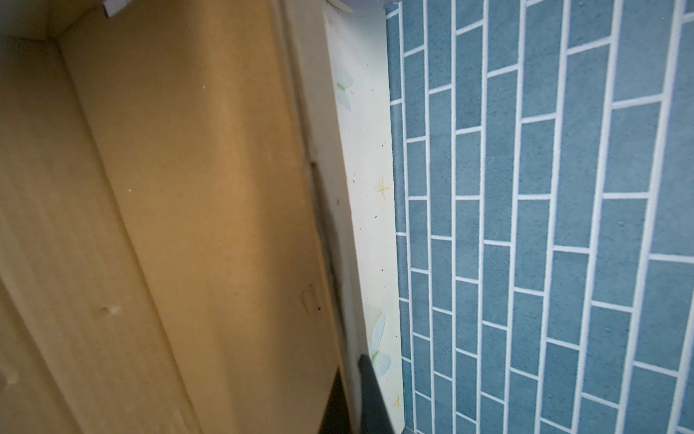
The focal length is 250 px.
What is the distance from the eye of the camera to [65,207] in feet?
0.448

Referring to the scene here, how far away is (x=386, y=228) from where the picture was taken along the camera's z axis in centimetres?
41.0

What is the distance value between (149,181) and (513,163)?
39.2 centimetres

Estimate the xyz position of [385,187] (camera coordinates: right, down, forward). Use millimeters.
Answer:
(63, -43, 401)

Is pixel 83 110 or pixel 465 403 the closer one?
pixel 83 110

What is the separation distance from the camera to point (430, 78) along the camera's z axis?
1.278ft

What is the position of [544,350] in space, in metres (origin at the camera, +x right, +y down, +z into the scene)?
(0.285, 0.181, 0.343)

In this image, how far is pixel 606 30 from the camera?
0.267m

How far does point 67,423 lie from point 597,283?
495 mm

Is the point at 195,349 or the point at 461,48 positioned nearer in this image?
the point at 195,349

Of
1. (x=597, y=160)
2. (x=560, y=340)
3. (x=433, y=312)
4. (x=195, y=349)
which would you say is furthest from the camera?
(x=433, y=312)

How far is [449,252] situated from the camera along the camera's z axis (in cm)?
41.0

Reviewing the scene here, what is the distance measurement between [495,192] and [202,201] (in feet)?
1.205

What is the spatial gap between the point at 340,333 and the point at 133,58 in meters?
0.154

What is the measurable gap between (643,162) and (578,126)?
0.070m

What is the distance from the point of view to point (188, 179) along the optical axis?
0.129m

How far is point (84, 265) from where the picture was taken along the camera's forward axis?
0.467 feet

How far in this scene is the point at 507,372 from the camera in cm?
38.0

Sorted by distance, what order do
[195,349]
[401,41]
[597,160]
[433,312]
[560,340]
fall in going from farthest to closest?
[433,312] > [401,41] > [560,340] > [597,160] > [195,349]

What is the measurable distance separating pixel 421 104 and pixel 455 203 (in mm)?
160

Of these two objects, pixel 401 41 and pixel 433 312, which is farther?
pixel 433 312

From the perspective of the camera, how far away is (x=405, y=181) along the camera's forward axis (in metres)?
0.444

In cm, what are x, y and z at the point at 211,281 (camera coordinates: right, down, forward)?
(-7.6, 3.5, 13.9)
